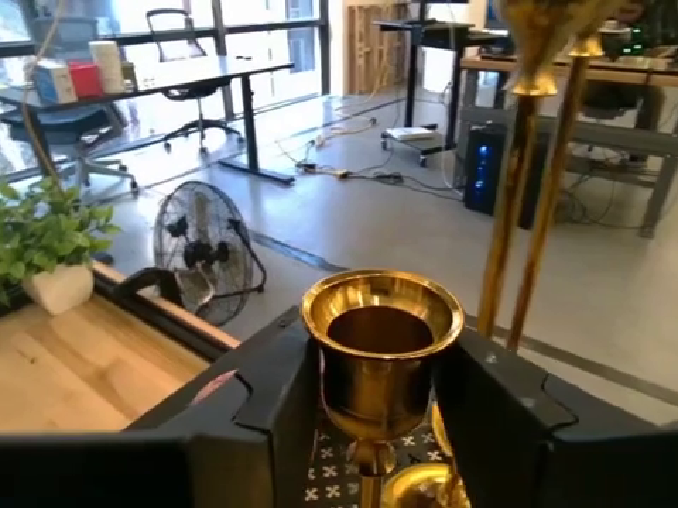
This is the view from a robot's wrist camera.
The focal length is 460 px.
The spot at pixel (449, 313) lies at roughly 0.10 metres from the camera.
Between the spot at pixel (646, 210) and the spot at pixel (48, 247), the one that lies farther from the camera is the spot at pixel (646, 210).
The spot at pixel (627, 75) is at a depth of 2.27 metres.
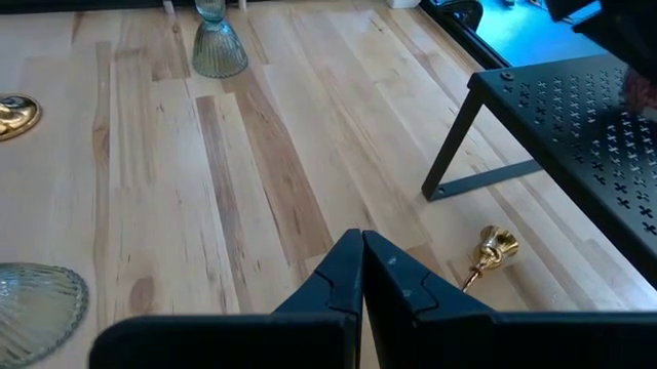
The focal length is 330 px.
The spot at pixel (118, 332) lies at roughly 0.03 metres from the camera.
The spot at pixel (631, 147) is at a depth of 0.20 metres.
